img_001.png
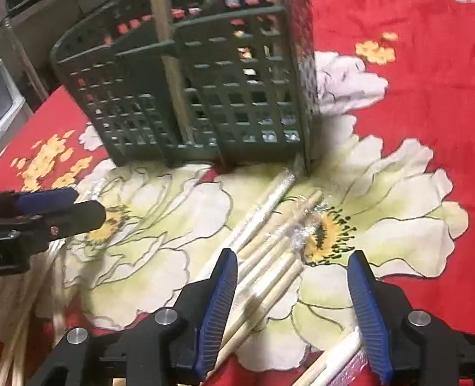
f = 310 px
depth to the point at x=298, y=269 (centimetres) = 15.1
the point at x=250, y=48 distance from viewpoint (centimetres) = 14.4
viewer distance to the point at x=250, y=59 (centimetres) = 14.9
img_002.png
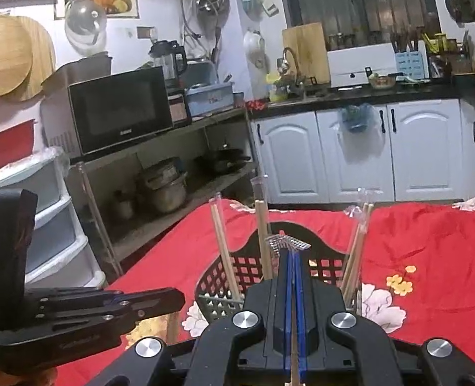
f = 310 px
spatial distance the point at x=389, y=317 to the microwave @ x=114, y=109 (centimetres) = 108.0
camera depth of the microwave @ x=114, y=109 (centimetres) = 106.0
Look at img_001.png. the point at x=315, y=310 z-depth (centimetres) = 13.4
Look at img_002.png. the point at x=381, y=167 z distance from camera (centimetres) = 160.8
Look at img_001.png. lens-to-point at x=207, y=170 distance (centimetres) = 21.8
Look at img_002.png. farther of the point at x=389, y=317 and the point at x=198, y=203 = point at x=198, y=203
